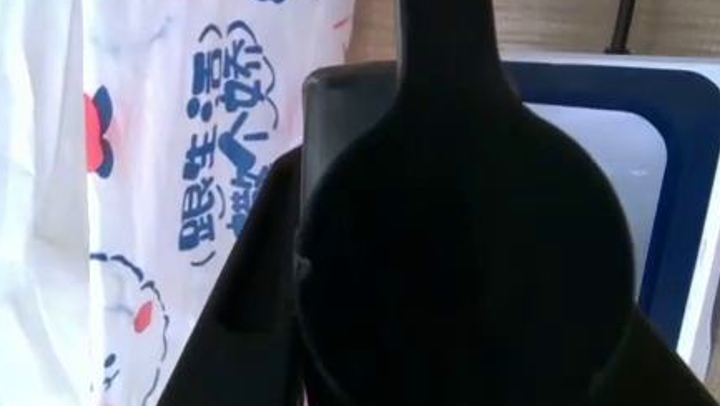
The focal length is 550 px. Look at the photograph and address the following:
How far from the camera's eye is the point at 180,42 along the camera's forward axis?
0.684 ft

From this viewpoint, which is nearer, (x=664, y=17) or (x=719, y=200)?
(x=719, y=200)

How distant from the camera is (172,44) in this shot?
205mm

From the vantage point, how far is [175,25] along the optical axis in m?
0.20

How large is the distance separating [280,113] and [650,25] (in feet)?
0.51

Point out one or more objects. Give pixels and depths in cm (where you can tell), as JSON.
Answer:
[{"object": "scanner", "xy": [682, 162]}, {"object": "bag", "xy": [150, 147], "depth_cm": 20.6}]

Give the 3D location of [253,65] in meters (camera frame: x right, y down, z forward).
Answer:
(-0.047, -0.061, 0.239)

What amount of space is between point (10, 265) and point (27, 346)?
0.153ft

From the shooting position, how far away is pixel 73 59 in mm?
306

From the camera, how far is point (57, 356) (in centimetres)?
29.4

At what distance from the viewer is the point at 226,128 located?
0.780 feet

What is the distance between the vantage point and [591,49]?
0.21 m

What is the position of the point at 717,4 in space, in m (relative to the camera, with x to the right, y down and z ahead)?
(0.124, -0.069, 0.190)

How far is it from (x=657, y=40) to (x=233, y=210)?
186 millimetres

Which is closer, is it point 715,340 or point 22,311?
point 715,340

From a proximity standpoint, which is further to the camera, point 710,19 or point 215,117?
point 215,117

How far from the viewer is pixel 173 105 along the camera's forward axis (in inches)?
8.34
